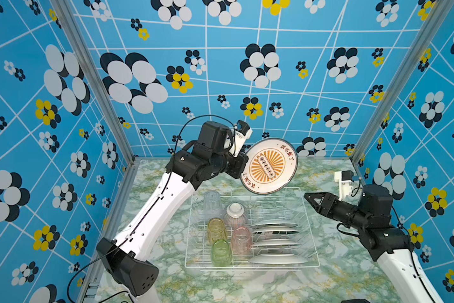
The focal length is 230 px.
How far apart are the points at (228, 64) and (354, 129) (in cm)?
67.2
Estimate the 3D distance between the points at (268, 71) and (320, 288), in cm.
83.2
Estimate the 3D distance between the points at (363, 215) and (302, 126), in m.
0.632
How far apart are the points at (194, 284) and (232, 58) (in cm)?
84.8
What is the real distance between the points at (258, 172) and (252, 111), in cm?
41.2
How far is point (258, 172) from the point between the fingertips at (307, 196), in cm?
17.2
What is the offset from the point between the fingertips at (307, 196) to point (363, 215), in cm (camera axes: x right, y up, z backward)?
9.4, -4.0, 14.2
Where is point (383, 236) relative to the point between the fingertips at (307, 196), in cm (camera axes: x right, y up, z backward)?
9.5, -7.4, 21.7
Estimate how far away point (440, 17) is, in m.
0.741
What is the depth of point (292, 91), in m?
0.978
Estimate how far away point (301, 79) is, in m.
0.937
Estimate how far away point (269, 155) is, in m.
0.745
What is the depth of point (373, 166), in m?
1.091
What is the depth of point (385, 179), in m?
1.032
